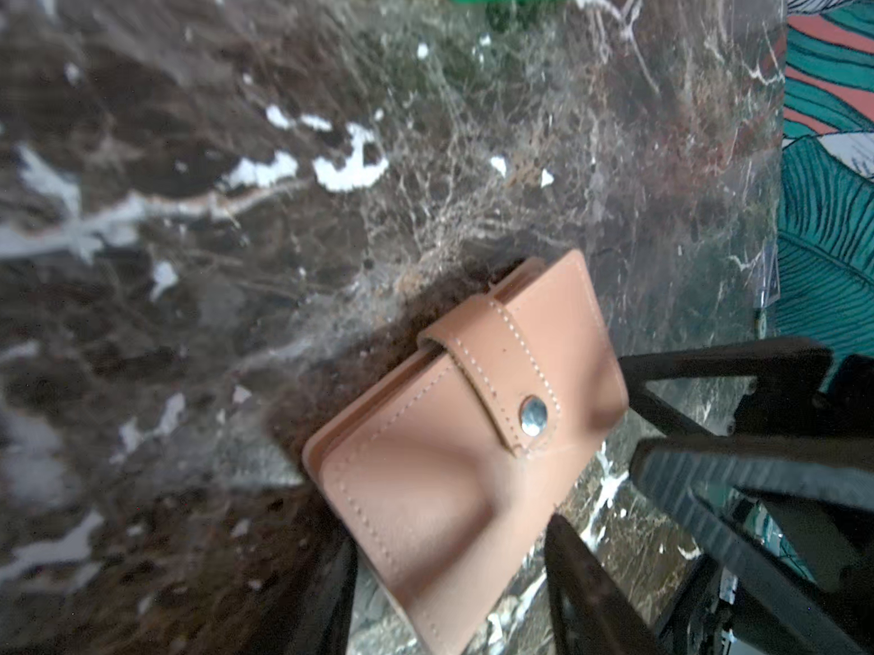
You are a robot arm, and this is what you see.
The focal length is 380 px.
- Is the gap between the fingertips and the tan card holder @ (x=444, y=466) smaller than 3.7 cm?
A. Yes
B. No
- A. Yes
